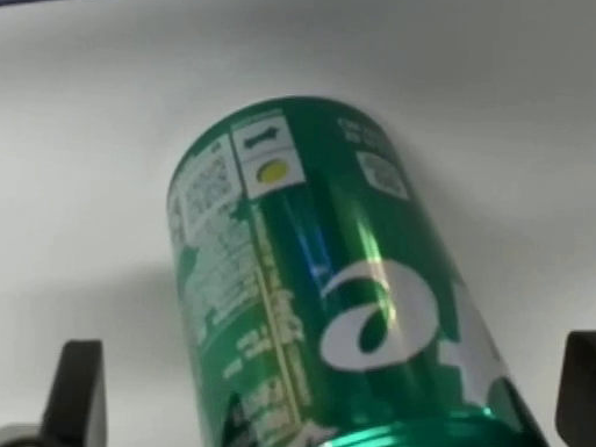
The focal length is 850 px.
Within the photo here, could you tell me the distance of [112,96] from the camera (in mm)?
187

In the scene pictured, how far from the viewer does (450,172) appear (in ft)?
0.728

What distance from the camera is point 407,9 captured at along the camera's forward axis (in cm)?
19.2

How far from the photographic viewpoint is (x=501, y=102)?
8.37 inches

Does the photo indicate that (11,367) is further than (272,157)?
Yes

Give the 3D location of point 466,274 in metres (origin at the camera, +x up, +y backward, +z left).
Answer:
(-0.015, -0.245, -0.046)

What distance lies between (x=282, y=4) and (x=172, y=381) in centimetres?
11.8

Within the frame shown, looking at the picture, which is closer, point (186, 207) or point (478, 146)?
point (186, 207)

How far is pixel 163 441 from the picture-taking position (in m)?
0.266

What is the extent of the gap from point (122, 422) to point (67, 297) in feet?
0.180

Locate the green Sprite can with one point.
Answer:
(352,329)

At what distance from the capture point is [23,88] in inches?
7.12

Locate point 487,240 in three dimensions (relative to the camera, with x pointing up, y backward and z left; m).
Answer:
(-0.005, -0.239, -0.050)

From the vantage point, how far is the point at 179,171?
0.644 feet

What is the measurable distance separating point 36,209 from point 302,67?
0.235 feet

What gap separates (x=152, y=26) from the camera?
0.180m

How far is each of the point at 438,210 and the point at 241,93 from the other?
65mm
